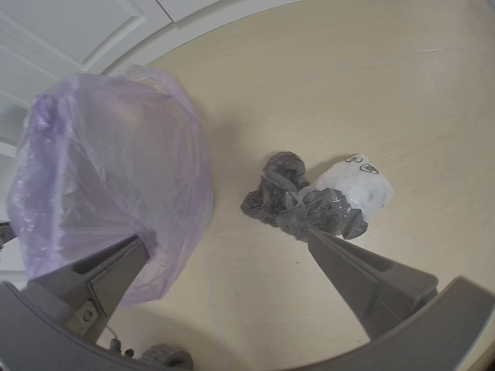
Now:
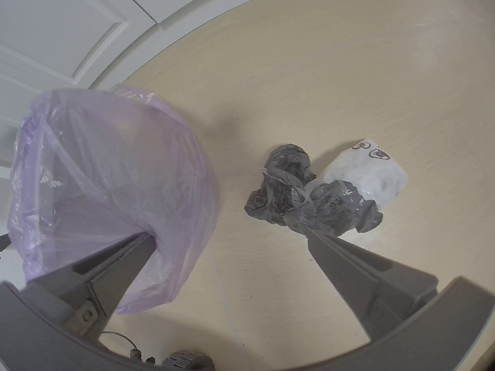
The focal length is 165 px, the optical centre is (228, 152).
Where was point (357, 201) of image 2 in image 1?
[345, 208]
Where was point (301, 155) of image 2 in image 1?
[297, 162]
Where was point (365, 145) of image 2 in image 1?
[358, 159]
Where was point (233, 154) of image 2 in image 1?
[233, 156]
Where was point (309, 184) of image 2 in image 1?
[303, 190]
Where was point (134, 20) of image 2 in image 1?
[151, 16]
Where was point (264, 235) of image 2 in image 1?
[255, 235]
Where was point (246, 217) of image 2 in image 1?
[240, 216]
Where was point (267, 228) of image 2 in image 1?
[259, 228]
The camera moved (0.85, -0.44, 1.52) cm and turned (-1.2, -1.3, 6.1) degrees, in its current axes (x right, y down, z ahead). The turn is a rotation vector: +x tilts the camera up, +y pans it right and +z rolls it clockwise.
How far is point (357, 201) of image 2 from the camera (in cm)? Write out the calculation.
In image 1: (345, 208)
Lens distortion: too large to triangulate
Depth by eye ≈ 12.8 cm
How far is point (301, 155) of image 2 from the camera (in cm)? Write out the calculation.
In image 1: (297, 162)
Lens distortion: small
Corrected for the turn = (297, 162) rotated by (1.2, 1.3, -6.1) degrees = (302, 151)
Parallax in y = 151 - 155 = -4 px, too small to triangulate
Depth by eye ≈ 20.0 cm
